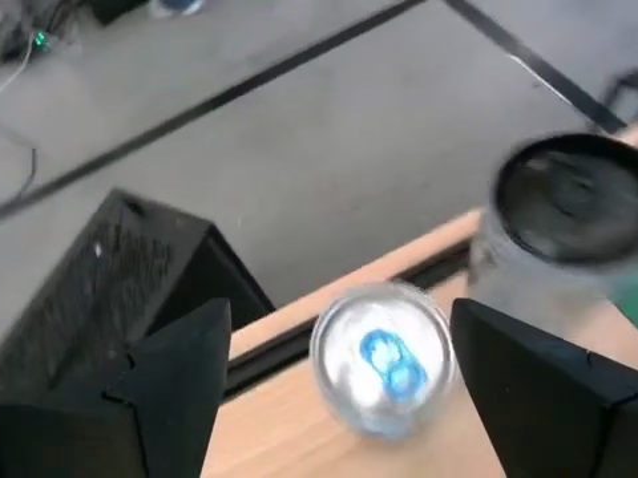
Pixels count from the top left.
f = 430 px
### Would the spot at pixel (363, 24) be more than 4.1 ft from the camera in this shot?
Yes

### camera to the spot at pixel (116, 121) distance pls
About 6 ft

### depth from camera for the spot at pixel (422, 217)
About 4 ft

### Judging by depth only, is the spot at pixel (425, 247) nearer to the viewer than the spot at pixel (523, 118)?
Yes

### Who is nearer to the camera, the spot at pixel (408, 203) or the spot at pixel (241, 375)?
The spot at pixel (241, 375)

